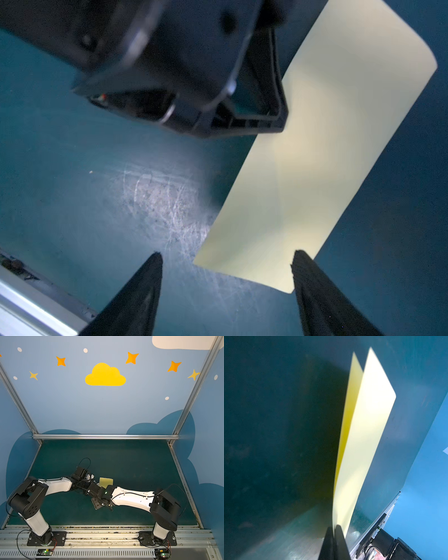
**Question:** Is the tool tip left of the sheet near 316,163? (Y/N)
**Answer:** Y

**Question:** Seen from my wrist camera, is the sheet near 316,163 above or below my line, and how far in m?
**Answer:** up: 0.014 m

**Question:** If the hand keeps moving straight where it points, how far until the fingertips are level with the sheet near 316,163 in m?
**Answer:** 0.073 m

